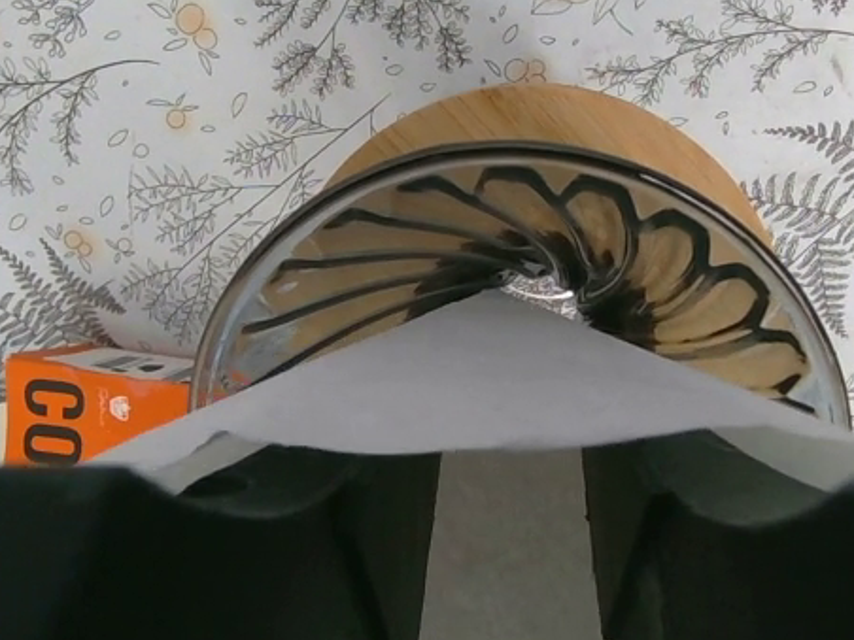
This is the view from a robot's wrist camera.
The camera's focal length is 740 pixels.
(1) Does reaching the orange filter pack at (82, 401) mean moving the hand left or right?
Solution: left
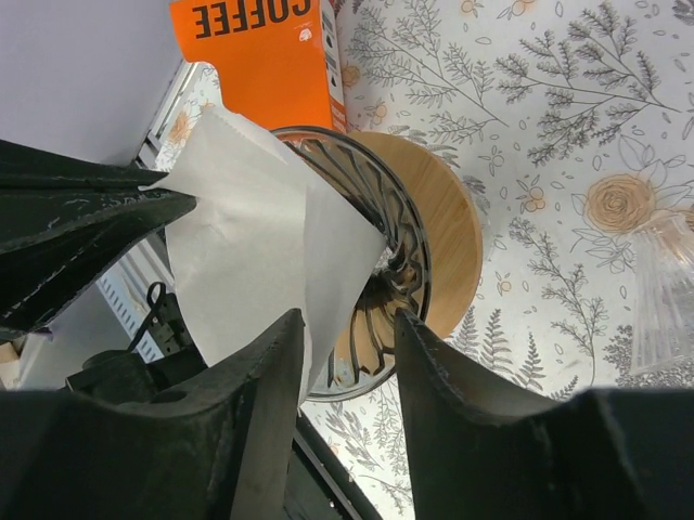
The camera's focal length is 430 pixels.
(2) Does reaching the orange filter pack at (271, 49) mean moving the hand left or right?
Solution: left
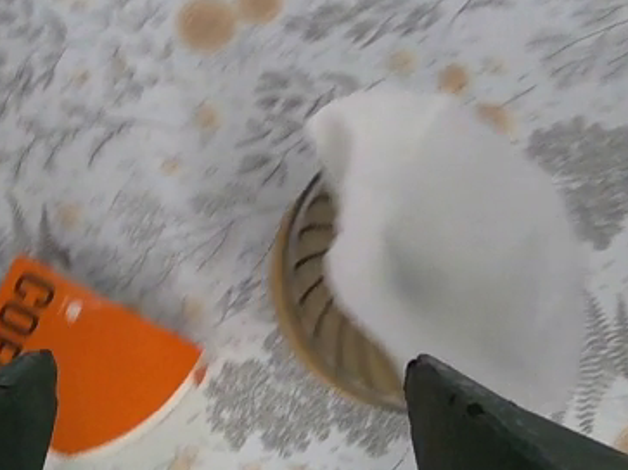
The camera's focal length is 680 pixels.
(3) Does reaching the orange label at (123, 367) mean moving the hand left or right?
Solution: left
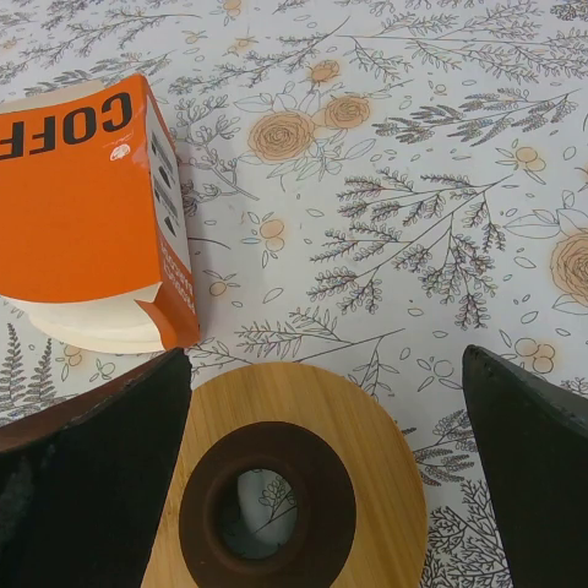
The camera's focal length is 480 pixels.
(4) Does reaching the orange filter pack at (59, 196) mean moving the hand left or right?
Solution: left
